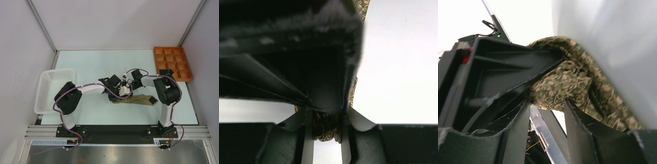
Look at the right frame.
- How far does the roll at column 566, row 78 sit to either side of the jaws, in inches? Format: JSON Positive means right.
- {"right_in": 0.7}
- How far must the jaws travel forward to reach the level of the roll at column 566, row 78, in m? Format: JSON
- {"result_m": 0.007}
